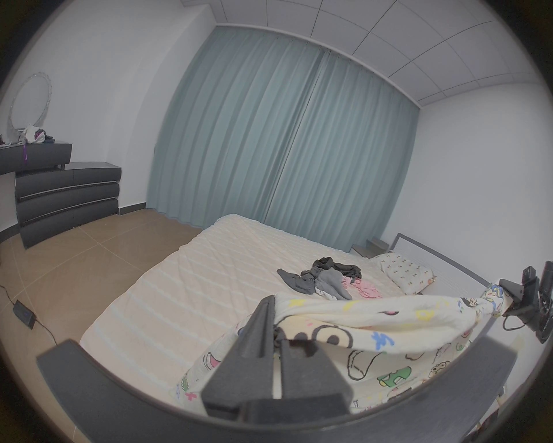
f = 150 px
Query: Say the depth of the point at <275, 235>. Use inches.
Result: 52.3 in
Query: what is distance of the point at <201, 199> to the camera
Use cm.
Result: 171.6 cm
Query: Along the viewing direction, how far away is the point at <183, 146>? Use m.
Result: 1.530 m
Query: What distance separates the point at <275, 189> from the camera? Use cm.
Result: 169.3 cm
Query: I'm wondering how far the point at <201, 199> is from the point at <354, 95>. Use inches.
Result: 92.5 in
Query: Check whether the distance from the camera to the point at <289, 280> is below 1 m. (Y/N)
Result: Y
